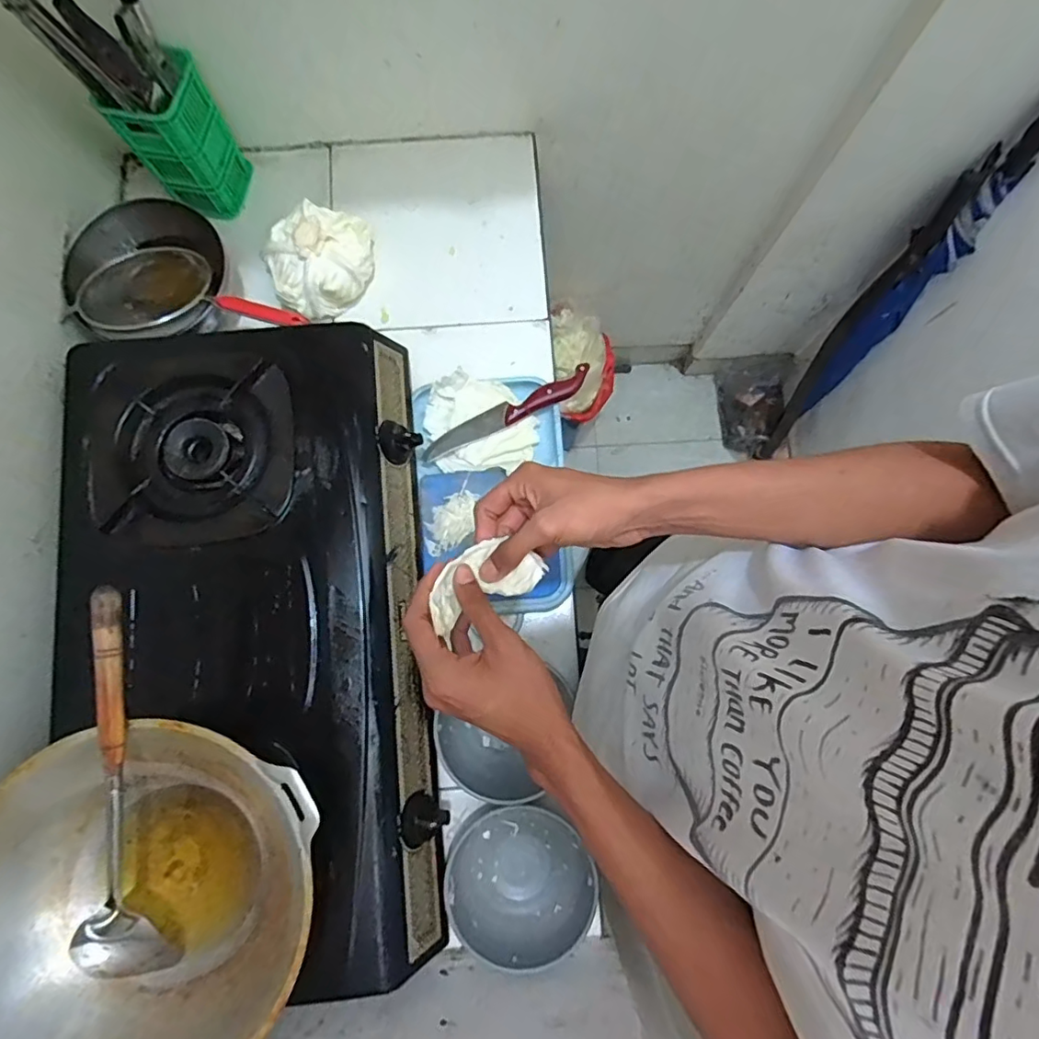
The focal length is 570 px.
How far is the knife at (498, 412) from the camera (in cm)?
74.2
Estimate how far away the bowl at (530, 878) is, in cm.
66.7
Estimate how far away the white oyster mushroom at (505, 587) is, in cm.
42.9
